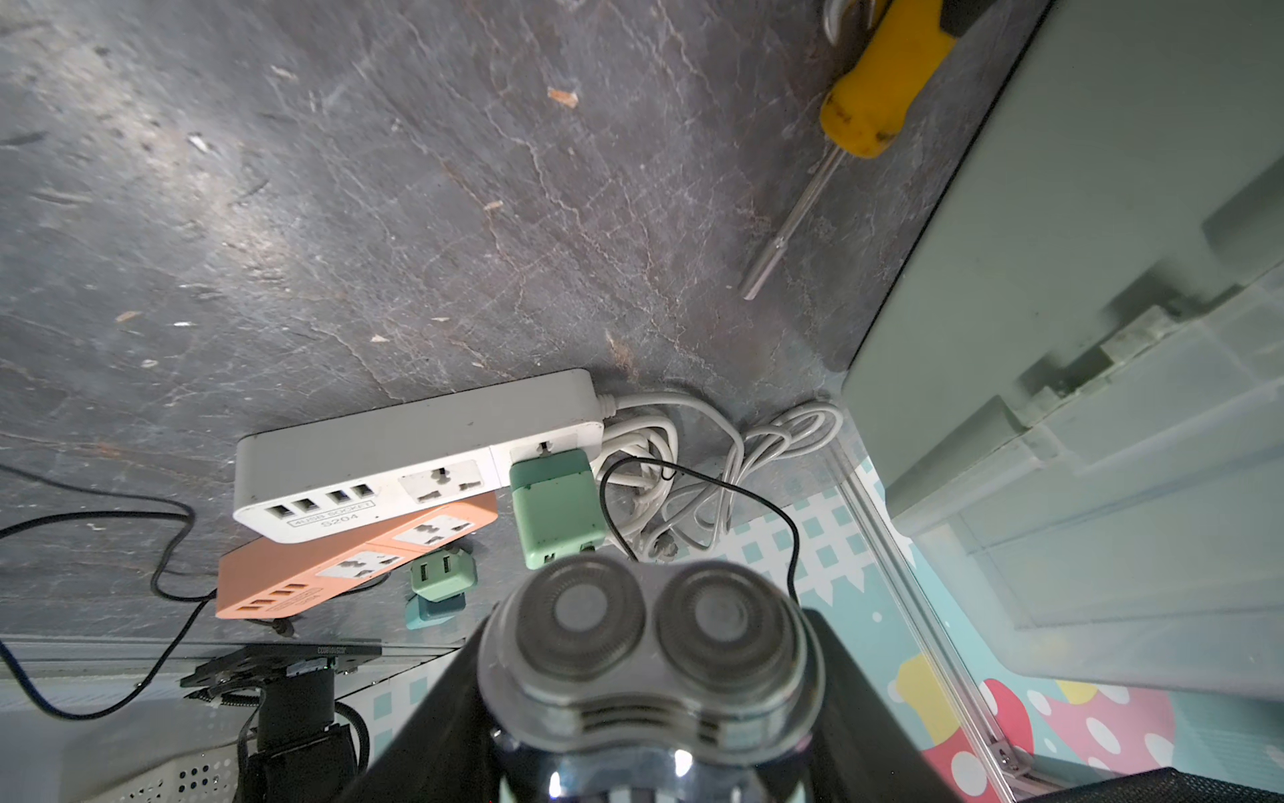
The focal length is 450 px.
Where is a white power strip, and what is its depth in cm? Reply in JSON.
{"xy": [416, 459], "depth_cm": 20.1}
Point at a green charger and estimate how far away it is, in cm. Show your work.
Location: (556, 504)
Opposite edges: (515, 518), (597, 496)
Size in pixels = √((597 - 515)² + (518 - 496)²) = 85 px
Real size ≈ 4.1 cm
Distance from the camera = focal length · real size / size in pixels = 450 · 4.1 / 85 = 21.7 cm
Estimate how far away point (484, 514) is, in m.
0.27
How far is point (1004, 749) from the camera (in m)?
0.64
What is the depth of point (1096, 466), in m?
0.17
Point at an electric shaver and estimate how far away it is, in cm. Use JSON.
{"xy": [643, 626], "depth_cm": 6.4}
